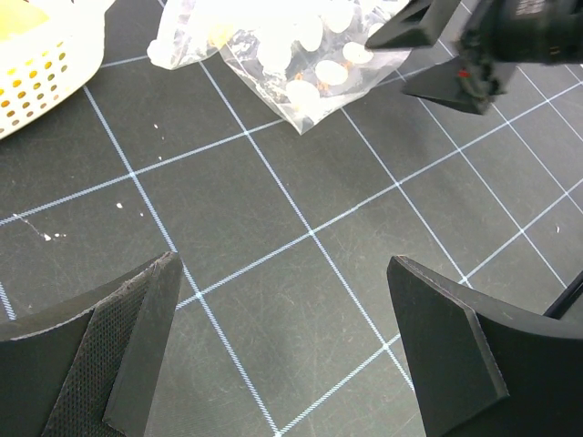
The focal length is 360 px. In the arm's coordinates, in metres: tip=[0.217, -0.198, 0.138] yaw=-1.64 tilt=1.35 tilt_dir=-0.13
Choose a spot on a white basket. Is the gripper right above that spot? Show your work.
White basket: pixel (47, 63)
Spot straight below the gripper: (239, 321)
Error right in the image ≈ -0.145 m
Error up in the image ≈ 0.148 m
Image right, in the arm's axes = (cos(yaw), sin(yaw)) = (cos(-1.64), sin(-1.64)) = (-0.069, -0.998)
Image up, in the arm's axes = (-sin(yaw), cos(yaw)) = (0.998, -0.069)
Move = error right × image right + error up × image up = -0.145 × (-0.069, -0.998) + 0.148 × (0.998, -0.069) = (0.158, 0.134) m
New position = tip + move = (0.217, -0.198) + (0.158, 0.134) = (0.375, -0.064) m
Length of the move = √(0.158² + 0.134²) = 0.207 m
Lined up (within 0.02 m)? 0.207 ≥ 0.02, so no
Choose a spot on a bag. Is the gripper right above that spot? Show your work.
Bag: pixel (298, 52)
Spot straight below the gripper: (239, 321)
Error right in the image ≈ 0.031 m
Error up in the image ≈ 0.222 m
Image right, in the arm's axes = (cos(yaw), sin(yaw)) = (cos(-1.64), sin(-1.64)) = (-0.069, -0.998)
Image up, in the arm's axes = (-sin(yaw), cos(yaw)) = (0.998, -0.069)
Move = error right × image right + error up × image up = 0.031 × (-0.069, -0.998) + 0.222 × (0.998, -0.069) = (0.219, -0.046) m
New position = tip + move = (0.217, -0.198) + (0.219, -0.046) = (0.436, -0.244) m
Length of the move = √(0.219² + (-0.046)²) = 0.224 m
Lined up (within 0.02 m)? 0.224 ≥ 0.02, so no
